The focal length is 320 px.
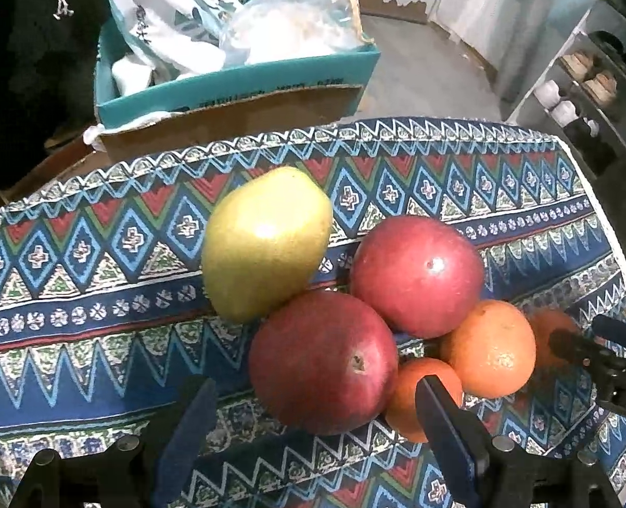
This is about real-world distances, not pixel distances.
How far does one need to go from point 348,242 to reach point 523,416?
0.625ft

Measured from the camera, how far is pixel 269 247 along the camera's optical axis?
0.140 meters

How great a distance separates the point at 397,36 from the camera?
1.179 m

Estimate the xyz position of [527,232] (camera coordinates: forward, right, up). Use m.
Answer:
(0.255, 0.204, 0.027)

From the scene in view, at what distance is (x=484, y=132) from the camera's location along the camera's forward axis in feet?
0.894

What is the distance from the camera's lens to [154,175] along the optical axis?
18.8 cm

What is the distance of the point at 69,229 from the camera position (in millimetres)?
165

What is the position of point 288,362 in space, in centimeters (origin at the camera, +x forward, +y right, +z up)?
(12.4, -1.0, -4.4)

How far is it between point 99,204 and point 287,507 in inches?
8.65

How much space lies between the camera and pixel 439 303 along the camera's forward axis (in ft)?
0.485

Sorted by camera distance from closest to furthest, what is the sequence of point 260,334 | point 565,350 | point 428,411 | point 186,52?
1. point 428,411
2. point 260,334
3. point 565,350
4. point 186,52

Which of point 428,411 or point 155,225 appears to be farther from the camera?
point 155,225

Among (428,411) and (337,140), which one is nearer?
(428,411)

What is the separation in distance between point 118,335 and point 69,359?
0.036 m

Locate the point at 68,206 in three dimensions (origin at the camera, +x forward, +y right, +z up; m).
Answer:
(0.168, -0.165, 0.038)

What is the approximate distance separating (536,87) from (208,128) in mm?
1071

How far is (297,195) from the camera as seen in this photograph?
0.488ft

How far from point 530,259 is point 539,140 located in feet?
0.533

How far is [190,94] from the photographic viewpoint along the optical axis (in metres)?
0.299

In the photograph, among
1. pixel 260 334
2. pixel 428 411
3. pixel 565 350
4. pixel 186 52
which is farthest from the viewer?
pixel 186 52

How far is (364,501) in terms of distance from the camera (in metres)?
0.145

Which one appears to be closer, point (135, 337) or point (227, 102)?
point (135, 337)

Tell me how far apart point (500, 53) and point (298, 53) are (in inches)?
54.27
